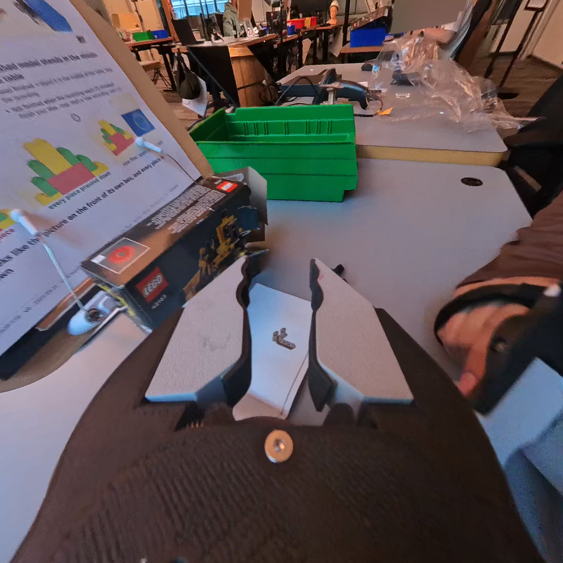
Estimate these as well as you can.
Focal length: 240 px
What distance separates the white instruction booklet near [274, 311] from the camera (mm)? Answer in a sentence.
From the viewpoint of this photo, the white instruction booklet near [274, 311] is 270 mm away.

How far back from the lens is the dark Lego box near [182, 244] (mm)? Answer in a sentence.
The z-distance from the camera to the dark Lego box near [182, 244] is 177 mm.

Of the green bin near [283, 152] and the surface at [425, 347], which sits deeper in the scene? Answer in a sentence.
When the green bin near [283, 152] and the surface at [425, 347] are compared by camera distance, the farther is the green bin near [283, 152].

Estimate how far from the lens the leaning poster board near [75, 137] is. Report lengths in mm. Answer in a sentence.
From the viewpoint of this photo, the leaning poster board near [75, 137] is 217 mm away.

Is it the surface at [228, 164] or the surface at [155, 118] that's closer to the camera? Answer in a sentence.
Weighing the surface at [228, 164] against the surface at [155, 118] for camera distance, the nearer is the surface at [155, 118].

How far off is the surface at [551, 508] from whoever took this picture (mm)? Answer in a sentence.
In this image, the depth of the surface at [551, 508] is roughly 153 mm.

